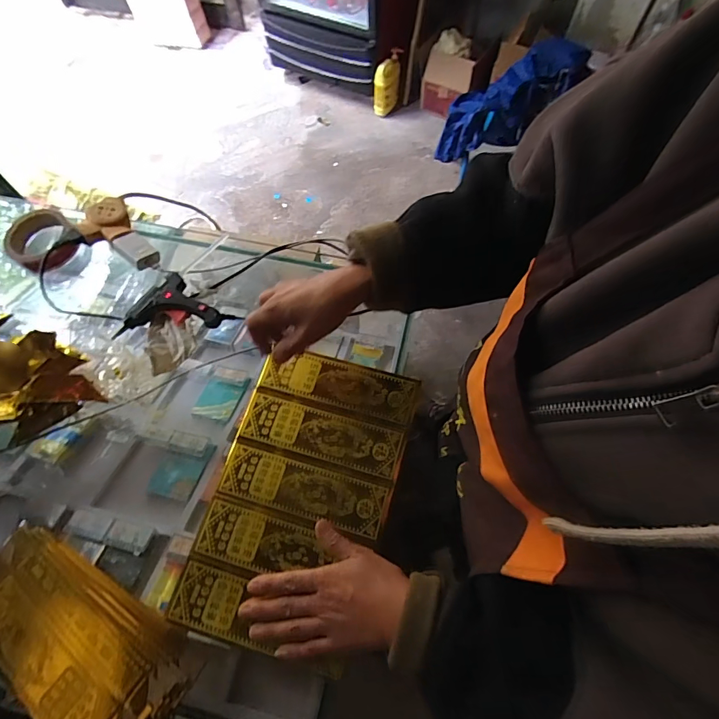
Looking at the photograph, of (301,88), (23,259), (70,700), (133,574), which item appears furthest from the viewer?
(301,88)

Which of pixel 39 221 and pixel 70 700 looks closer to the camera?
pixel 70 700

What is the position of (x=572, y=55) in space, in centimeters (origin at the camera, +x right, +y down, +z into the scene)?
(62.4, -89.0, 122.6)

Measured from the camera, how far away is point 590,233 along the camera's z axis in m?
0.258

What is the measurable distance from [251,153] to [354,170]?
17.46 inches

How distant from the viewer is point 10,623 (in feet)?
1.425

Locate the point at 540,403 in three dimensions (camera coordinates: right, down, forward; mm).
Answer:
(105, 25, 242)

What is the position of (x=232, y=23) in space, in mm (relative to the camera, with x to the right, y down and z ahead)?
(-607, -1609, 2002)

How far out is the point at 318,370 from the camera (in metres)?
0.523

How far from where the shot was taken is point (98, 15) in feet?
6.710

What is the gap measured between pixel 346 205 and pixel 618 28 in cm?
124.6

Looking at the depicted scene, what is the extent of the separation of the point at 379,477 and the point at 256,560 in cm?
15.8

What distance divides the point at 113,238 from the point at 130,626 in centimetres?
50.8

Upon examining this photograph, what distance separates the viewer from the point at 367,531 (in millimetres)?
450

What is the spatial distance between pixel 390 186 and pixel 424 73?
55.8 cm

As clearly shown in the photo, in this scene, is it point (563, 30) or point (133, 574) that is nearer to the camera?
point (133, 574)

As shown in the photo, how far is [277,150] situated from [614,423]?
1870 mm

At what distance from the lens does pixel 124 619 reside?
439 mm

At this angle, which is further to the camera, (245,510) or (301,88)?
(301,88)

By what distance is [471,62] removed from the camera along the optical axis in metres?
1.634

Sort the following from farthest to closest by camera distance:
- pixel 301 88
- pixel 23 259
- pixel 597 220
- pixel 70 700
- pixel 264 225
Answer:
pixel 301 88, pixel 264 225, pixel 23 259, pixel 70 700, pixel 597 220

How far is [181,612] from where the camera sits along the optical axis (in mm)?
426

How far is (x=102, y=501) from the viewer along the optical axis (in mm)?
590
